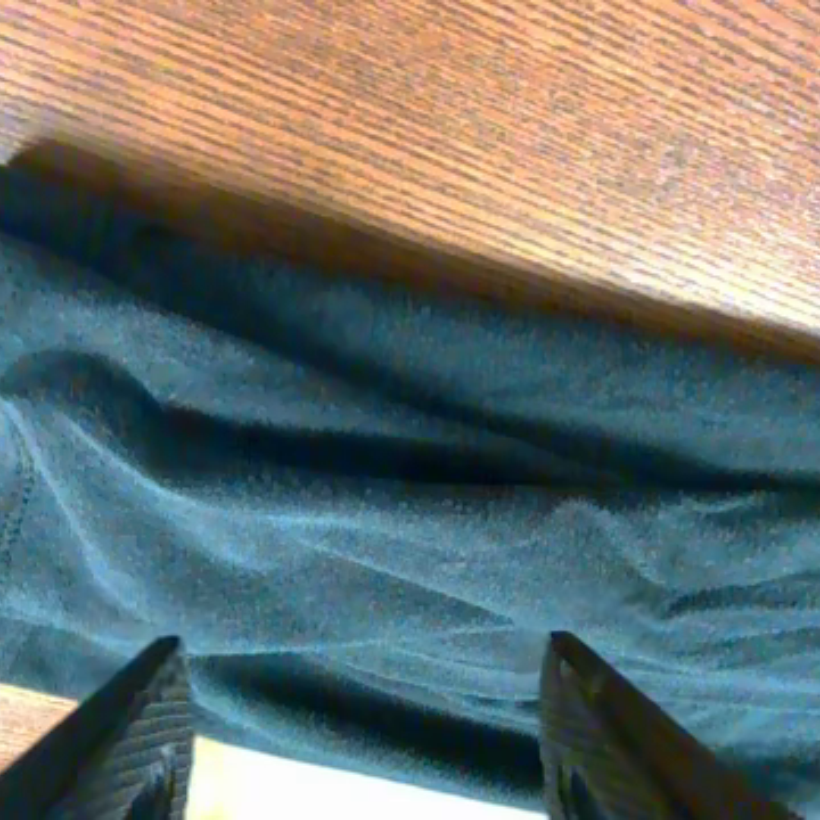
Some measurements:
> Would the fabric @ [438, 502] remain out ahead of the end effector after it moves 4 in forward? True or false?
false
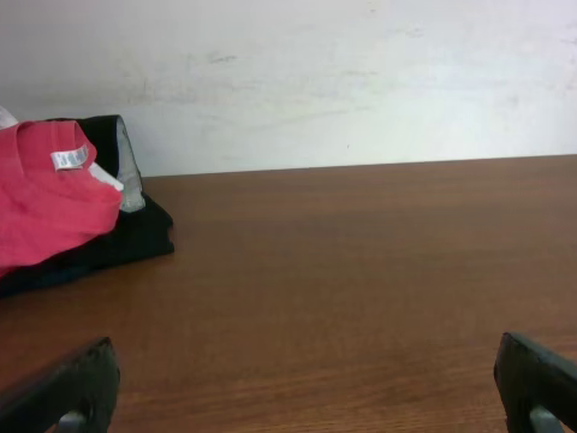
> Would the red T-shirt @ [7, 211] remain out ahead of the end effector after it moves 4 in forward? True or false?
true
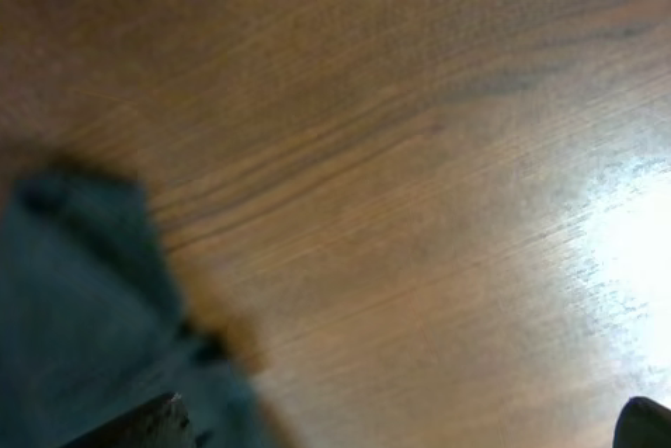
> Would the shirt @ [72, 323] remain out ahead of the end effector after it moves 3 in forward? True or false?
true
